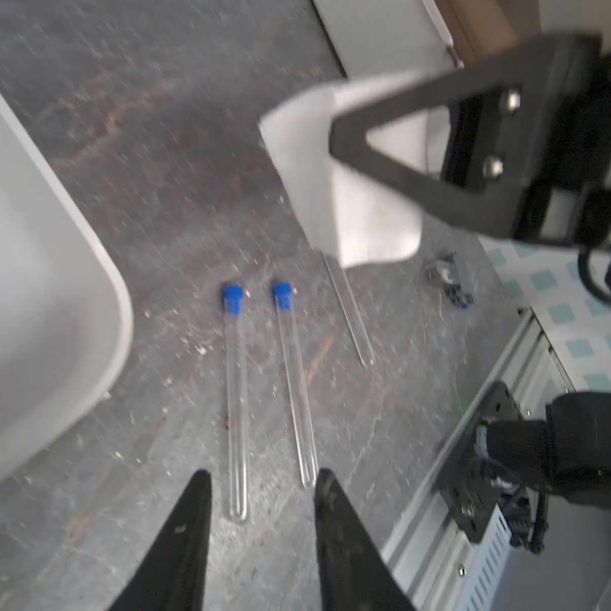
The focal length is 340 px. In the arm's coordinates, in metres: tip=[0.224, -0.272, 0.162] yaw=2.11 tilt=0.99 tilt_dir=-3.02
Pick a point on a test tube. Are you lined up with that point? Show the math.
Test tube: pixel (284, 291)
Spot straight below the gripper: (135, 468)
Gap right in the image ≈ 0.106 m
Gap up in the image ≈ 0.130 m
Image right, in the arm's axes = (cos(yaw), sin(yaw)) = (cos(2.11), sin(2.11)) = (-0.513, 0.858)
Image up, in the arm's axes = (-sin(yaw), cos(yaw)) = (-0.858, -0.513)
Move = gap right * image right + gap up * image up = 0.106 * (-0.513, 0.858) + 0.130 * (-0.858, -0.513) = (-0.166, 0.024) m
New position = tip + move = (0.224, -0.272) + (-0.166, 0.024) = (0.058, -0.248) m
Distance to move = sqrt((-0.166)^2 + 0.024^2) = 0.168 m
Lined up (within 0.02 m)? 0.168 >= 0.02, so no
